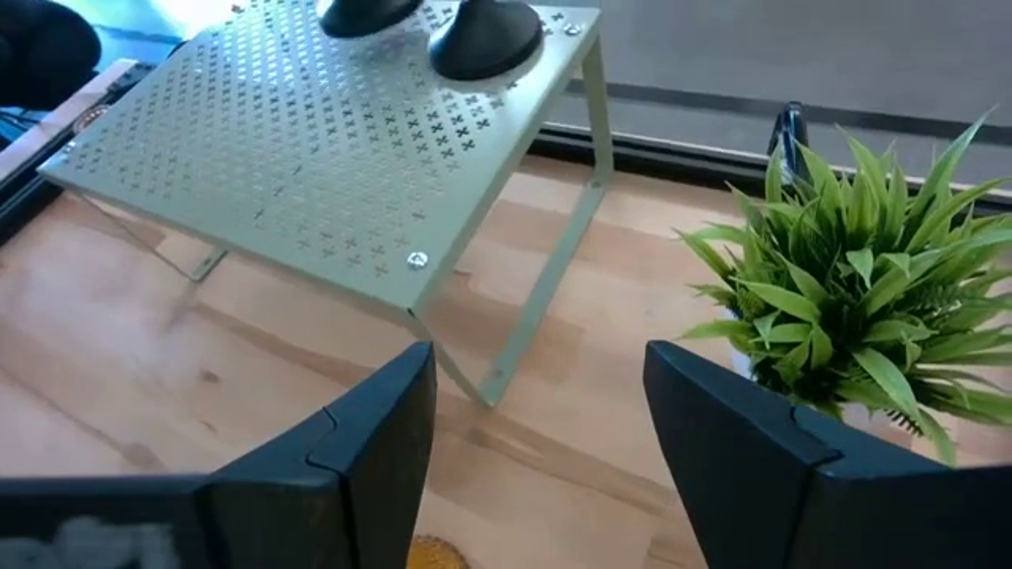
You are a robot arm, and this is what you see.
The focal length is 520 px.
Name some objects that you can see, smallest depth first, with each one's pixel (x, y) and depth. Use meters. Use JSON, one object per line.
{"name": "green potted plant", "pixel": [868, 291], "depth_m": 0.169}
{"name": "black suction cup", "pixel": [486, 38], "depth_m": 0.278}

